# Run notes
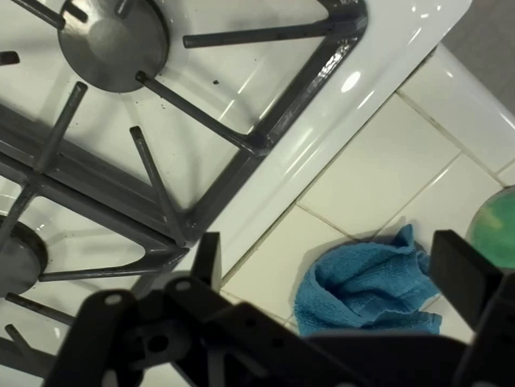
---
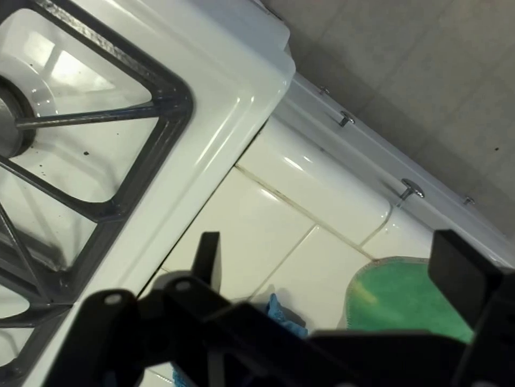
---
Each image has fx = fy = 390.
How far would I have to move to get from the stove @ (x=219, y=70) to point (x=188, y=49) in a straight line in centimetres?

2.4 cm

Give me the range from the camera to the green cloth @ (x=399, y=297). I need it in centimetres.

33.3 cm

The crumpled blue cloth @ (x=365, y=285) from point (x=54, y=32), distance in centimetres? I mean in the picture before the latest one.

31.7 cm

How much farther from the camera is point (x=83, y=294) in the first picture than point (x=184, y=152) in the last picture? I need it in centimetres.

8.4 cm

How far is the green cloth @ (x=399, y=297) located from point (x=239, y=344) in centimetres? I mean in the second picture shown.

28.3 cm

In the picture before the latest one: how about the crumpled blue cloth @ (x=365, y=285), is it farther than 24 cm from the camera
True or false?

true

